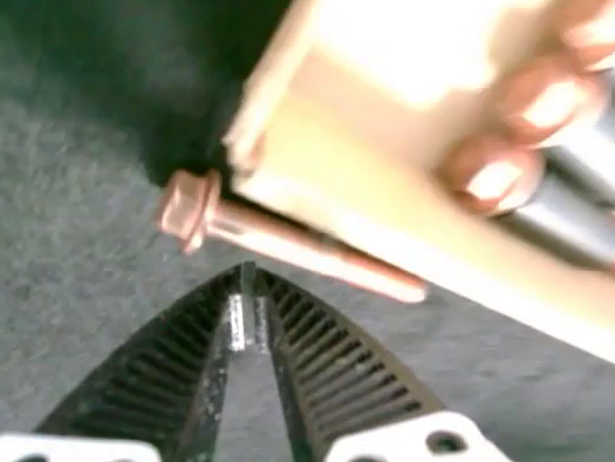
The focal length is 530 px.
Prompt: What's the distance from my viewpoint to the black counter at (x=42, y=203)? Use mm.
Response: 133 millimetres.

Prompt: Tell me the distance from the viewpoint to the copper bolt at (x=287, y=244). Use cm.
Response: 14 centimetres.

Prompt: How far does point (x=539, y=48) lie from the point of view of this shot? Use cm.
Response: 12 centimetres.

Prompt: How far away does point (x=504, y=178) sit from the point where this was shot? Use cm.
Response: 13 centimetres.

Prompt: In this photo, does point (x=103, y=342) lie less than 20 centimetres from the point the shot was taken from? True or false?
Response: True.

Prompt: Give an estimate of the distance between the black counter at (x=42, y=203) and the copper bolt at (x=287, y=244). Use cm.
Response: 6 centimetres.

